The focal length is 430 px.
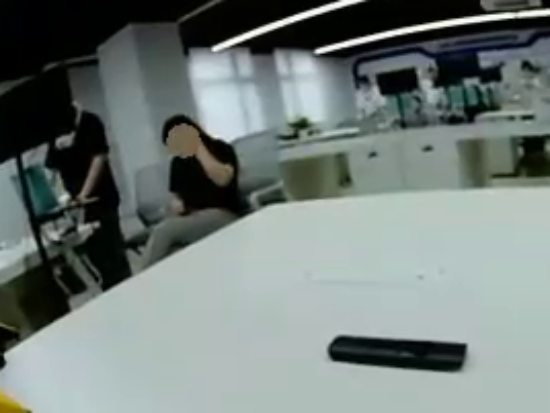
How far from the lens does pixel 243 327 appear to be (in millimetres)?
580

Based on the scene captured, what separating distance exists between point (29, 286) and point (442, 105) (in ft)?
14.00

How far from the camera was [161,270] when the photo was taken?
3.216 feet

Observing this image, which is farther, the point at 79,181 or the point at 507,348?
the point at 79,181

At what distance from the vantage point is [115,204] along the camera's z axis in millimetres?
2494

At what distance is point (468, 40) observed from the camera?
4.54 metres

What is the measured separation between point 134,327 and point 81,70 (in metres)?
4.03

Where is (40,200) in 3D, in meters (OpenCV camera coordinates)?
(-1.054, -0.065, 1.746)

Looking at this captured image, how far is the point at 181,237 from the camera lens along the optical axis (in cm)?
208.3

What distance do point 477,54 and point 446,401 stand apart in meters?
5.11

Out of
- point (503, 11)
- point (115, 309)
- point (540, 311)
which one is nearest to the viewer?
point (540, 311)

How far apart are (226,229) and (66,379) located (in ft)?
2.35

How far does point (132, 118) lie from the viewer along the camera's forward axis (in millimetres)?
3564

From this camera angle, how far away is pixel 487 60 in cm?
439.3

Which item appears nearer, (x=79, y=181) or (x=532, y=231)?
(x=532, y=231)

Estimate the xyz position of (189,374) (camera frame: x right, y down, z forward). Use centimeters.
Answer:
(-10.6, 19.8, 48.5)

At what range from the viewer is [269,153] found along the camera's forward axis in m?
2.48

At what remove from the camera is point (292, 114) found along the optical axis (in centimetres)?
523.1

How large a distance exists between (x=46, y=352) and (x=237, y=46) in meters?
4.81

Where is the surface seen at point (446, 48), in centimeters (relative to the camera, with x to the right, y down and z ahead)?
(197.7, -197.3, 468.5)

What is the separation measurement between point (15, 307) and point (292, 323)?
2.02 metres

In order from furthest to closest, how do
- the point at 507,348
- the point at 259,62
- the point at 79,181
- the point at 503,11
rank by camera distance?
the point at 259,62 > the point at 503,11 > the point at 79,181 > the point at 507,348

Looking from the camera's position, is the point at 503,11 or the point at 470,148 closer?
the point at 470,148
